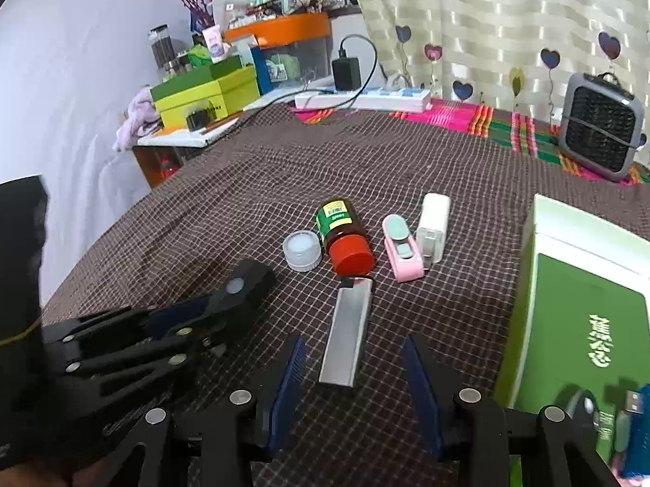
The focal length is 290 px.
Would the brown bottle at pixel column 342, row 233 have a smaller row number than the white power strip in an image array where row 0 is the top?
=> no
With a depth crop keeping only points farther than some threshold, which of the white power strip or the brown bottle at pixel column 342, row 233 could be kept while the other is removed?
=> the white power strip
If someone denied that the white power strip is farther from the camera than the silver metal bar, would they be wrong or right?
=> wrong
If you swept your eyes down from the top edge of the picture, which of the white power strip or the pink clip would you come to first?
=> the white power strip
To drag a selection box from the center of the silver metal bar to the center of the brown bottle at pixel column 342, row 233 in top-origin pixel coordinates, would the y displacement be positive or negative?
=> negative
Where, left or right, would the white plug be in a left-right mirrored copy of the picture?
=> left
